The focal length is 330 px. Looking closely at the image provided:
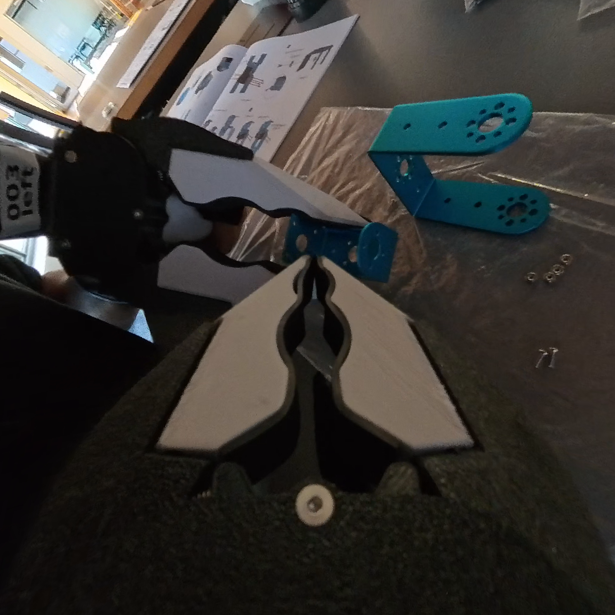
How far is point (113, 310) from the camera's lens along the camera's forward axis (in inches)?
12.77

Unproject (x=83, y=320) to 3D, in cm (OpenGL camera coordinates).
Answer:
(-18.6, -0.9, -28.4)

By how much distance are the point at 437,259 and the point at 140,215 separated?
151 mm

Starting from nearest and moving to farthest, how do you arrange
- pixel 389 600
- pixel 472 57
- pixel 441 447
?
pixel 389 600, pixel 441 447, pixel 472 57

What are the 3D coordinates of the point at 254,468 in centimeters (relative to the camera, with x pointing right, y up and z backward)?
(-1.1, -3.4, -7.3)

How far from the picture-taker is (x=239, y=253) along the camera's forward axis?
0.939 ft

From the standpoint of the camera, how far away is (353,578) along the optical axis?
4.6cm

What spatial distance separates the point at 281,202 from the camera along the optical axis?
15.5 cm

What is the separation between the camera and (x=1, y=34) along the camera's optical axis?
4.62m

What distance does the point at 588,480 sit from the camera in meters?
0.11

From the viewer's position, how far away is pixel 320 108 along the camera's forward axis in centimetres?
29.1

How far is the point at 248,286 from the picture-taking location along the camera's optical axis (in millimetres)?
165

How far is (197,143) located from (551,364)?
0.588ft

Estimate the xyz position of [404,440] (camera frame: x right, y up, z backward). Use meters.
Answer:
(0.019, -0.026, -0.065)

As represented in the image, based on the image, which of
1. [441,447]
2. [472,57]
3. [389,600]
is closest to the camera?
[389,600]

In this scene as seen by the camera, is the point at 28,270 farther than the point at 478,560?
Yes

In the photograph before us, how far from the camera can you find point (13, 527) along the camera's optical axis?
0.562ft

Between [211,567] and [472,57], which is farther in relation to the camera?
[472,57]

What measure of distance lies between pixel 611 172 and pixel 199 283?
0.19 meters

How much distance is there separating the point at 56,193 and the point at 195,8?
103.7 cm

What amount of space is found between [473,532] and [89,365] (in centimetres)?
28.4

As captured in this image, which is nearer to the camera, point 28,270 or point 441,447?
point 441,447
